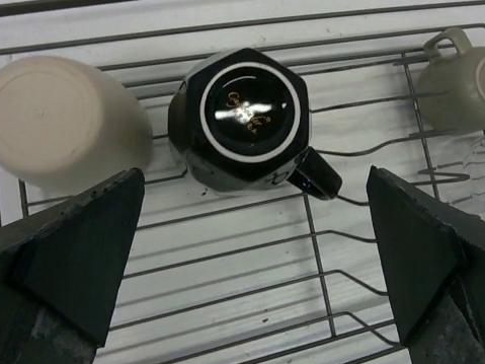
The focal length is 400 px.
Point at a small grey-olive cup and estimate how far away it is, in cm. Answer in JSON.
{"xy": [474, 84], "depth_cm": 28.0}
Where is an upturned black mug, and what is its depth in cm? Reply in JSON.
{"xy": [248, 118], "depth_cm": 18.2}
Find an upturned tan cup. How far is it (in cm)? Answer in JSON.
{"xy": [54, 122], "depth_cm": 17.0}
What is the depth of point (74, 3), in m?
0.196
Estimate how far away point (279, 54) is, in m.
0.336
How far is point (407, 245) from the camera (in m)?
0.108
